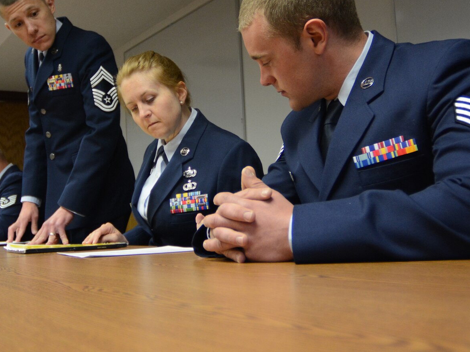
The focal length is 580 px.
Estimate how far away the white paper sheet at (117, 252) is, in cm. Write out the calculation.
Edges: (65, 255), (192, 248)
Actual size: about 29.2 cm
Size in pixels = sqrt((192 - 65)^2 + (255 - 248)^2) = 127 px
Distance from the camera = focal length * actual size / size in pixels = 580 * 29.2 / 127 = 133.4 cm
